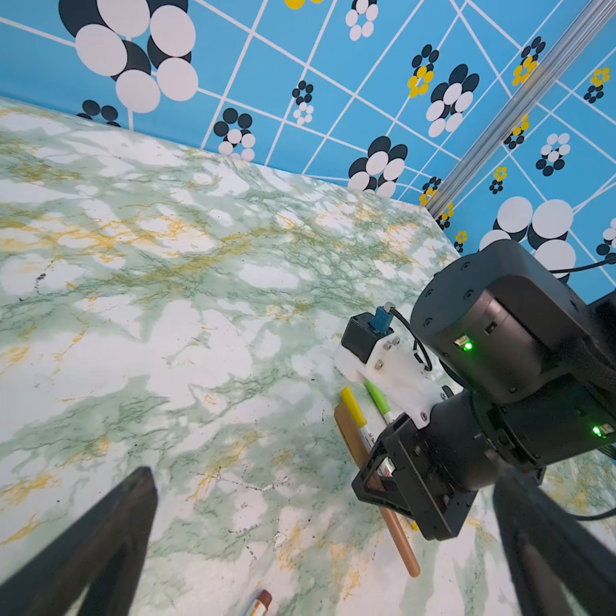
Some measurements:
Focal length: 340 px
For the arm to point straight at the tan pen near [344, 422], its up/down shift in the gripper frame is 0.191 meters down.
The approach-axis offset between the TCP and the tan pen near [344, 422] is 0.199 meters.
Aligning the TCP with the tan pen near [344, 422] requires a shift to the right.
